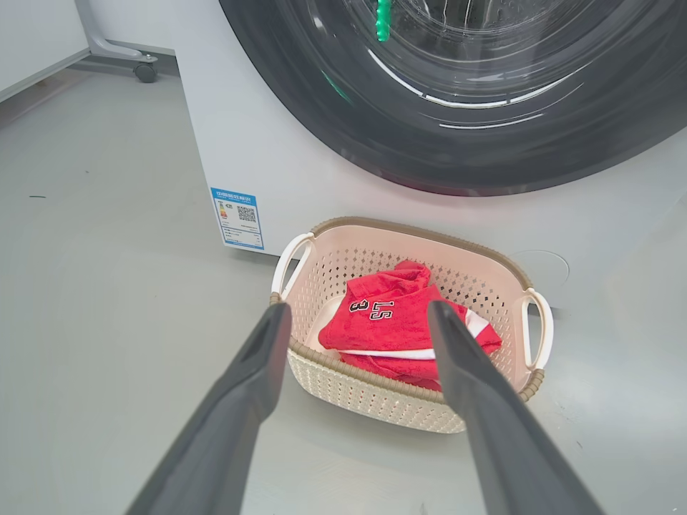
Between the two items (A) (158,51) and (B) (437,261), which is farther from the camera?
(A) (158,51)

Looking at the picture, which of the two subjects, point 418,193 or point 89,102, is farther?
point 89,102

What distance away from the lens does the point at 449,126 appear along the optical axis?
347 mm

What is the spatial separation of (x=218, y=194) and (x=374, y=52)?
0.29 metres

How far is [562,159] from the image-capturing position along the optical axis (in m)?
0.33

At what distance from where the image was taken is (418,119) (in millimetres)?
351

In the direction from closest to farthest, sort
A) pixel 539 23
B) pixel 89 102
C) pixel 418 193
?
pixel 539 23
pixel 418 193
pixel 89 102

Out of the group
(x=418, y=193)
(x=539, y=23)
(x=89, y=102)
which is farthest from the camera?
(x=89, y=102)

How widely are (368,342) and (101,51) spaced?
116.5 centimetres

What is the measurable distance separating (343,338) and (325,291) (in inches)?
3.65

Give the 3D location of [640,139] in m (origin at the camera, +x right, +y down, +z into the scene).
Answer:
(0.267, -0.106, 0.298)

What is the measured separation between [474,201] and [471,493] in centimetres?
33.8

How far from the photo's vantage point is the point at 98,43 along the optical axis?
38.80 inches

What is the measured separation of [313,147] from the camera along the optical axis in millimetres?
426

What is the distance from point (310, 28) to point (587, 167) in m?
0.29

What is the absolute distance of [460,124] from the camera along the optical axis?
344 mm

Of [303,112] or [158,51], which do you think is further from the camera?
[158,51]

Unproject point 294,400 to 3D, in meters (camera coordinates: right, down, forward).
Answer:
(-0.055, 0.165, 0.393)

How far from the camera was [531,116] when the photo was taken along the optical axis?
32.0 cm

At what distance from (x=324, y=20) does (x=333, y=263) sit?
26.0 cm

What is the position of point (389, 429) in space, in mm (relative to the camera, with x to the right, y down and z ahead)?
(54, 198, 388)

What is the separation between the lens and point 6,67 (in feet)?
2.57

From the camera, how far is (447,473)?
36.8 cm
